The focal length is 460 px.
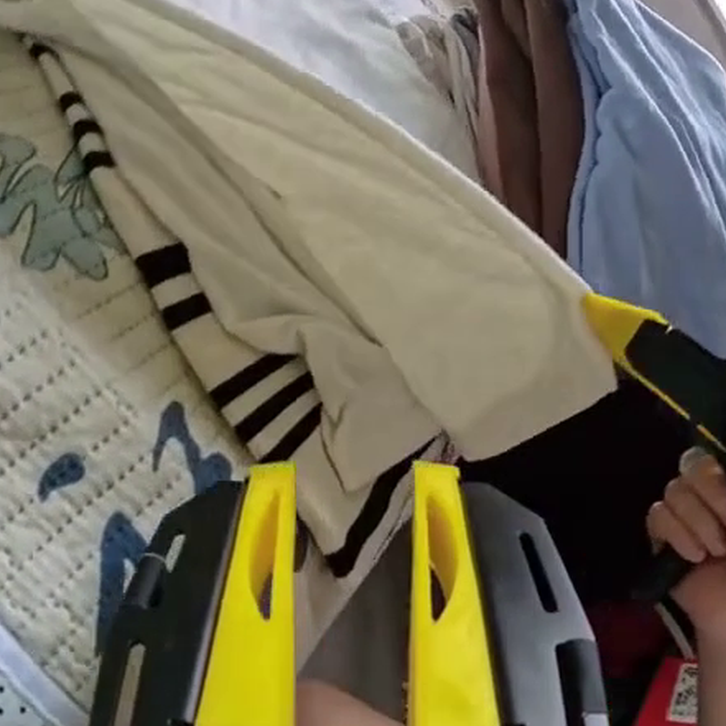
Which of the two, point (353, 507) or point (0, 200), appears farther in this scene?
point (353, 507)

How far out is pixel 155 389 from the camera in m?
0.173

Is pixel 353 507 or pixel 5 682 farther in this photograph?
pixel 353 507

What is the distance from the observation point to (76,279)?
0.531ft

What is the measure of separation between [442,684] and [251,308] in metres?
0.181

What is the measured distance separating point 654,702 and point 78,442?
871 millimetres

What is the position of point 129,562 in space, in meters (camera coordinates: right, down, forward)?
(-0.085, 0.068, 0.142)

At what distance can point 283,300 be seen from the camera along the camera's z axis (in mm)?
224

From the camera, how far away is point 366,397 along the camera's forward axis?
243 millimetres

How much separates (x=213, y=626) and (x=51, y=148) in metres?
0.205

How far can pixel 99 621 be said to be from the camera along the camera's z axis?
0.126 metres

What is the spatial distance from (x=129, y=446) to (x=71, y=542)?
40mm

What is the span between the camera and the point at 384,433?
246 millimetres

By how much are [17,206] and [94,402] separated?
3.43 inches

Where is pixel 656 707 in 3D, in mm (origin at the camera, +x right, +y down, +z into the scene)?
(493, 531, 521)

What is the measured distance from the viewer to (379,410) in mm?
247

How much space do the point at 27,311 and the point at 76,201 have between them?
2.36 inches

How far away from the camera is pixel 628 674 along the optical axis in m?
0.611

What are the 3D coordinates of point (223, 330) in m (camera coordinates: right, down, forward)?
(-0.062, -0.016, 0.202)

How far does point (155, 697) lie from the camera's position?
54mm

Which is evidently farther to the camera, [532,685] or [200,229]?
[200,229]

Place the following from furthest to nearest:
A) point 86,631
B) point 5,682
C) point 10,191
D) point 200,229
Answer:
point 200,229 > point 10,191 > point 86,631 > point 5,682

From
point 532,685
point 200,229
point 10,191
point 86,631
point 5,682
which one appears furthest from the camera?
point 200,229
